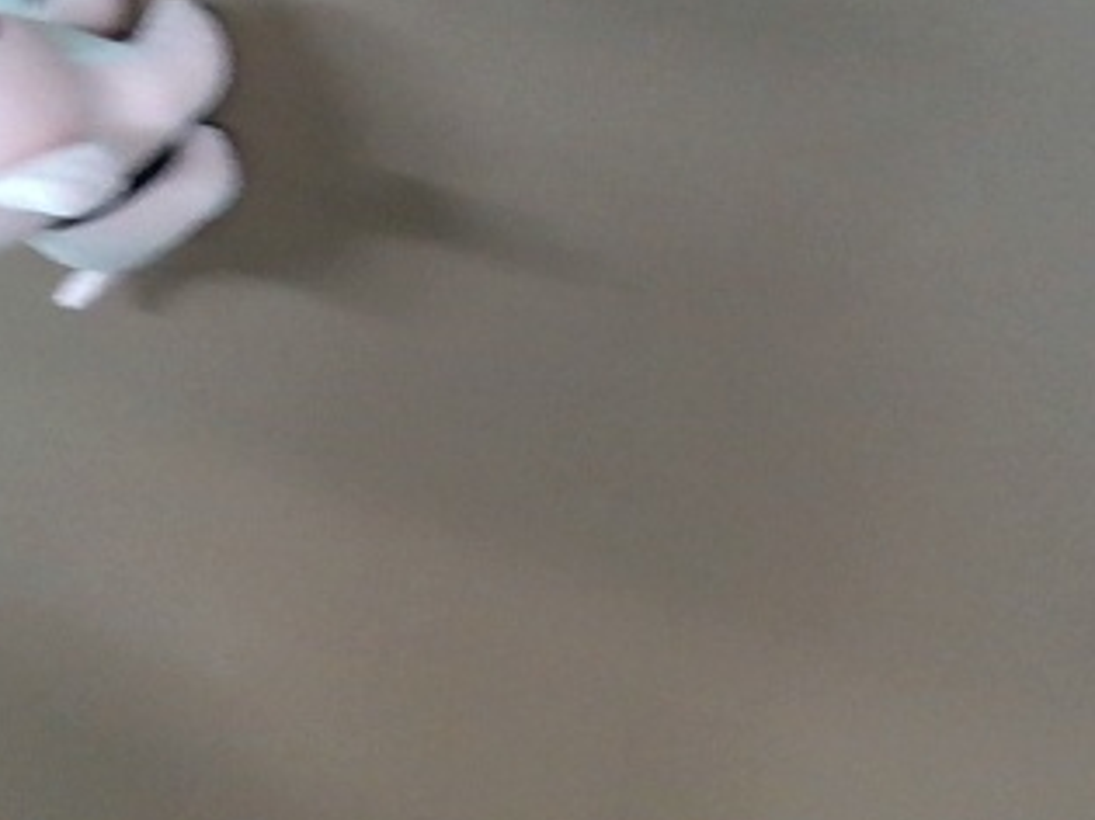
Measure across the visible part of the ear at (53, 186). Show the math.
True span: about 3.7 cm
Edges: (15, 206), (114, 157)
Apparent span = sqrt((114 - 15)^2 + (206 - 157)^2) = 110 px
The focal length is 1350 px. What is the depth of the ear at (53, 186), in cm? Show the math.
Depth = focal length * true span / apparent span = 1350 * 3.7 / 110 = 45.4 cm
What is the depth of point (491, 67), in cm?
51.8
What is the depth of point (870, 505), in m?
0.526
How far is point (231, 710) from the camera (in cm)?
71.2
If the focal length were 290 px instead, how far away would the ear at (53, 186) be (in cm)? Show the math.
Depth = focal length * true span / apparent span = 290 * 3.7 / 110 = 9.8 cm
